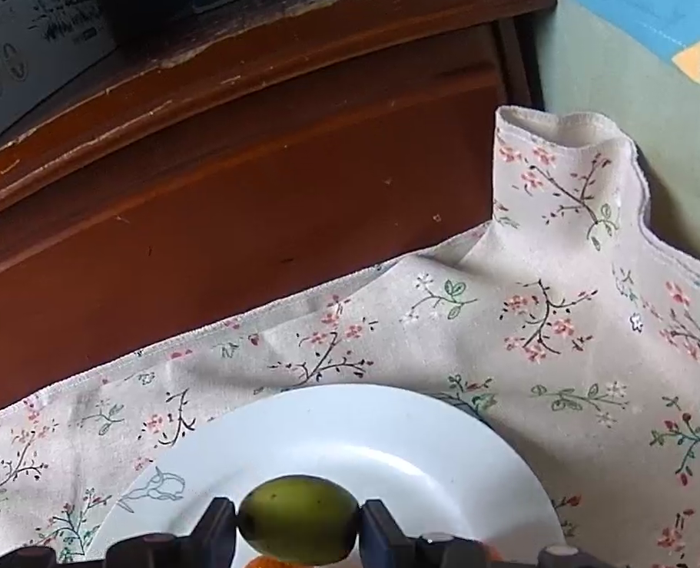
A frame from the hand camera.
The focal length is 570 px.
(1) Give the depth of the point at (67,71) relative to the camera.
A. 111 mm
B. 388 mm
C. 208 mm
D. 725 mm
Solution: B
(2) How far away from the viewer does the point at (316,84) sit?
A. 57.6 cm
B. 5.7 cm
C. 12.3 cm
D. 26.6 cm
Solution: D
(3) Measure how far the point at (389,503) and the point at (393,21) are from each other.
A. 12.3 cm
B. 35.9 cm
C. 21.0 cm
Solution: C
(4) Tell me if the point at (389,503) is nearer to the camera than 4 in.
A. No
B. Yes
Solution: A
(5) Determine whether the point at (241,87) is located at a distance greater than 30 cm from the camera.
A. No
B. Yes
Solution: A
